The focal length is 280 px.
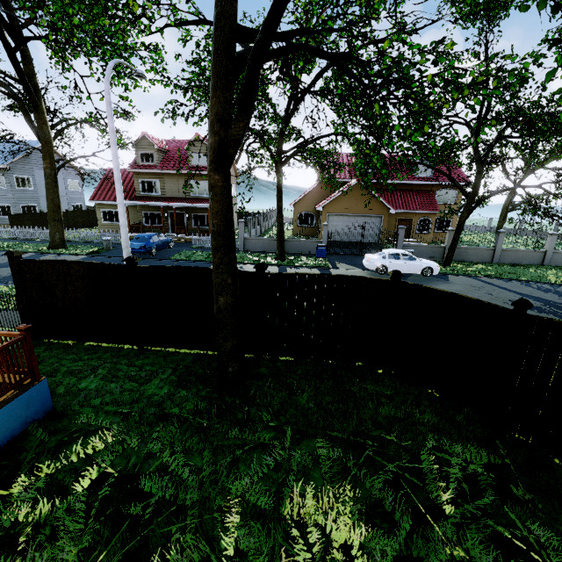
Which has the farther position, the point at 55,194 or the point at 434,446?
the point at 55,194

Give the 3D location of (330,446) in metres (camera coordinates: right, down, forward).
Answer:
(0.87, 2.91, 4.93)

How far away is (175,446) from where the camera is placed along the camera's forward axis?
4.77 meters

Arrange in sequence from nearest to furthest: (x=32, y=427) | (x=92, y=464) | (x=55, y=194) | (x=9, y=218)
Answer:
1. (x=92, y=464)
2. (x=32, y=427)
3. (x=55, y=194)
4. (x=9, y=218)

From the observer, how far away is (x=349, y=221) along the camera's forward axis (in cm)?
2622

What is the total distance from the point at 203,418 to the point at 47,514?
238 cm

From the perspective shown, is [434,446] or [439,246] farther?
[439,246]

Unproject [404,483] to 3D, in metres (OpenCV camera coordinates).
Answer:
(1.93, 3.17, 4.41)

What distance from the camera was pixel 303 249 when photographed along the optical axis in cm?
2289

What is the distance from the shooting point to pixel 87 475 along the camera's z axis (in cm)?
434

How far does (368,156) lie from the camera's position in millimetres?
7191

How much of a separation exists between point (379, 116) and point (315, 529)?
7.48 meters

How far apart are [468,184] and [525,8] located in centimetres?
2017

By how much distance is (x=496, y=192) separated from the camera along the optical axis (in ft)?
60.3

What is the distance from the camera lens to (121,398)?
19.5 feet

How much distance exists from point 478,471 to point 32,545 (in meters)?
6.57

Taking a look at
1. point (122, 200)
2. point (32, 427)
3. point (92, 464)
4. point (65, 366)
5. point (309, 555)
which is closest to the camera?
point (309, 555)

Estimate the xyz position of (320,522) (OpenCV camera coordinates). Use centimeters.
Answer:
(52, 320, 373)

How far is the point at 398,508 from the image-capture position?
4.07 m

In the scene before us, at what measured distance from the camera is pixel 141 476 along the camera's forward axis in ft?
13.9

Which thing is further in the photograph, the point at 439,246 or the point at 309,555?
the point at 439,246

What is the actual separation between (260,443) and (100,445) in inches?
105

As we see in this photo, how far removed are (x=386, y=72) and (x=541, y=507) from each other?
8036 millimetres
